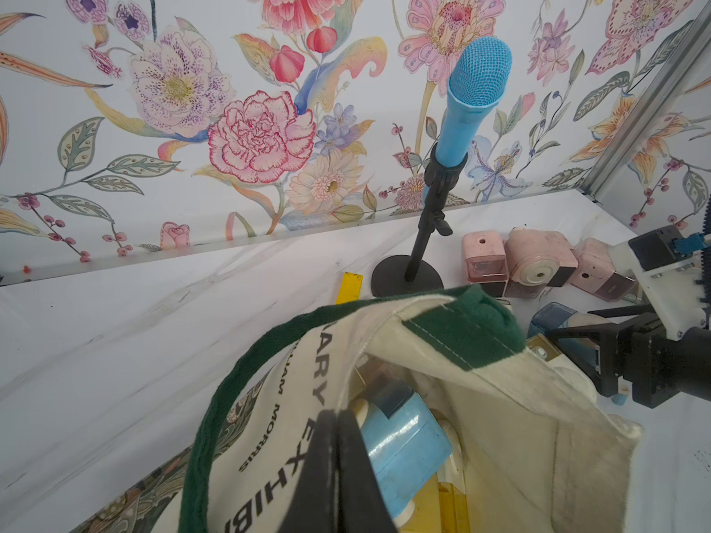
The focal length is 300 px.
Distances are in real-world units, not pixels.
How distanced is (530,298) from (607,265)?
0.12 metres

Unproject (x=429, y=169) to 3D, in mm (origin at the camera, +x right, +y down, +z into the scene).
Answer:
(86, -108, 360)

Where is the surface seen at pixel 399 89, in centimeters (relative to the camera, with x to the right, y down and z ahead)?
(6.4, -24.5, 44.1)

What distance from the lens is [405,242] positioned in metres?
0.54

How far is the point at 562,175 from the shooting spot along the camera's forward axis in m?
0.70

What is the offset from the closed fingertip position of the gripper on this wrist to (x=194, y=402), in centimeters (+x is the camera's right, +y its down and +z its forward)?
(-17.9, 9.6, 23.7)

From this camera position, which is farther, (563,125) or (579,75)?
(563,125)

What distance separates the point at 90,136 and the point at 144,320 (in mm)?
227

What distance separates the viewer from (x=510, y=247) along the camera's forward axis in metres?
0.45

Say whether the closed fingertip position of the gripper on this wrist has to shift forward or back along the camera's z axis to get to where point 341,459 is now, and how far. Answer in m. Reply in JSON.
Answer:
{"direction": "back", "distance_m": 0.020}

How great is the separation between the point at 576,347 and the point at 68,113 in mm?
615

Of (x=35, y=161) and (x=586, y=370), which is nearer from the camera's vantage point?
(x=586, y=370)

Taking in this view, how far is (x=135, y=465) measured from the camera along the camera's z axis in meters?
0.29

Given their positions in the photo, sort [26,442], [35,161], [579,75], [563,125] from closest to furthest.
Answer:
[26,442]
[35,161]
[579,75]
[563,125]

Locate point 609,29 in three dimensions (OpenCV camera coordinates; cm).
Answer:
(40.2, -35.3, 49.0)

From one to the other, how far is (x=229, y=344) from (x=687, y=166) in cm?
86.3

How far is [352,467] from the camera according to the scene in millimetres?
72

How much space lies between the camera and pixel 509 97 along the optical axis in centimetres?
51.2

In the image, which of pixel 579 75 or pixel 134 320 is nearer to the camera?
pixel 134 320

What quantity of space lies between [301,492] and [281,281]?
403 millimetres

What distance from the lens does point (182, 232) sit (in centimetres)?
48.4

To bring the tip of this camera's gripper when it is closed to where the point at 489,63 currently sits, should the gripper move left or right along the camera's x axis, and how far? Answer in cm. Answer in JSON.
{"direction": "right", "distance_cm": 10.9}

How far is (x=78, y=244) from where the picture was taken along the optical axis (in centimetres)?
44.1

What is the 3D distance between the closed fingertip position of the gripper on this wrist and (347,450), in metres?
0.02

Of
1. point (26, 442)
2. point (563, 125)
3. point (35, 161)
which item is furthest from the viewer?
point (563, 125)

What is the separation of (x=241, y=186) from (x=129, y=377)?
0.926ft

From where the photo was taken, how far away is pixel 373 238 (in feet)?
1.76
